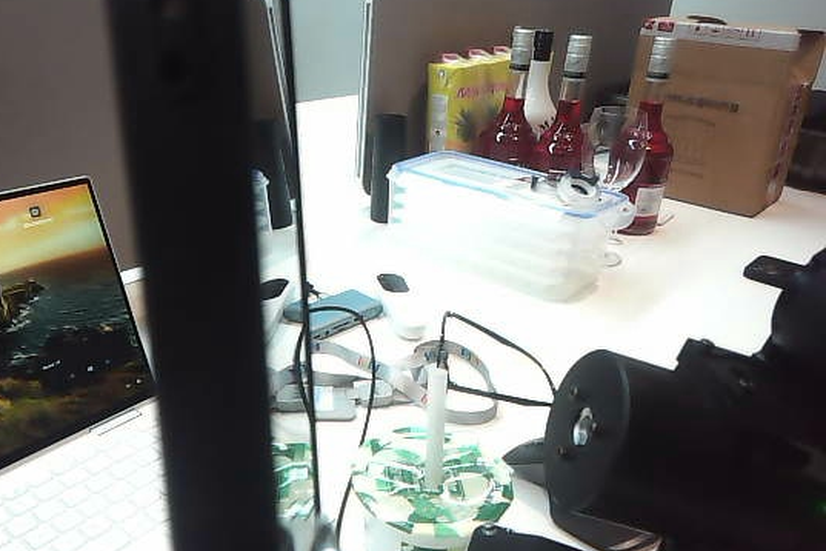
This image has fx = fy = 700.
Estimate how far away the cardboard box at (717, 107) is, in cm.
111.2
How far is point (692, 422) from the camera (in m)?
0.230
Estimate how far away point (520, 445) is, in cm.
54.1
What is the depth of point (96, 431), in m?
0.557
